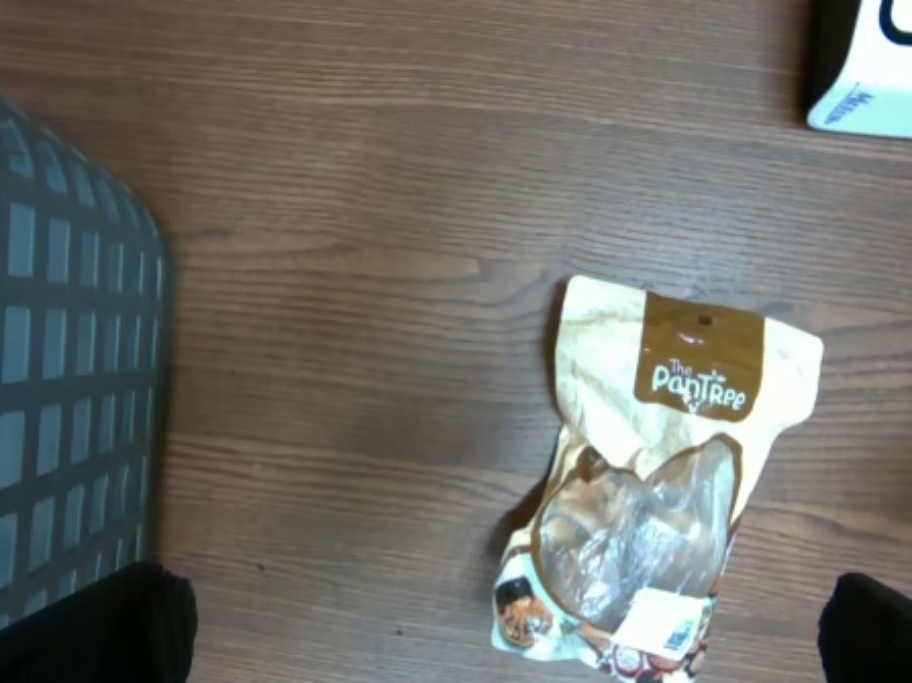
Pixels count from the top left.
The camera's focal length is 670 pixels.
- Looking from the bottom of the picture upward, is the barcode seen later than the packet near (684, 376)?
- No.
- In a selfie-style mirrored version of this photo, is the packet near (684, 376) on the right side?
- No.
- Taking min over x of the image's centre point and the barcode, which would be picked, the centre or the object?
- The centre.
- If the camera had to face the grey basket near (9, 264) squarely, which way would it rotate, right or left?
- Left.
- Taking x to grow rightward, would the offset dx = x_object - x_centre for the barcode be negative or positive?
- Positive.
